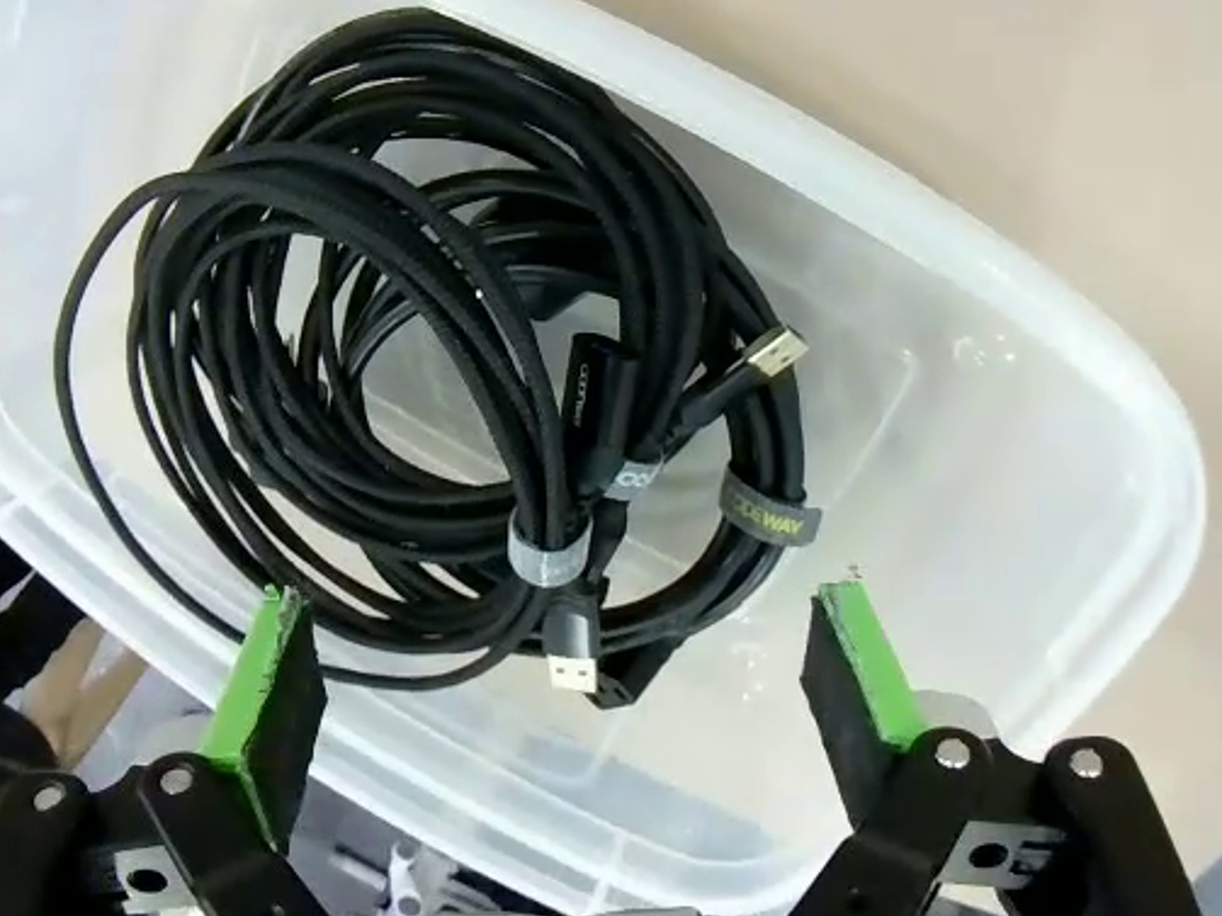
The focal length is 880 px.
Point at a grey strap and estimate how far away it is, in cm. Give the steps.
Pixel: (778, 523)
Edge pixels: (719, 494), (815, 535)
Size in the image = √((815 − 719)² + (535 − 494)²) = 104 px
True size ≈ 2.9 cm
Distance = focal length × true size / size in the image = 880 × 2.9 / 104 = 24.5 cm
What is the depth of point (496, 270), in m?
0.182
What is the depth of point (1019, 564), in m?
0.271
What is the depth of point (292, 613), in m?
0.134
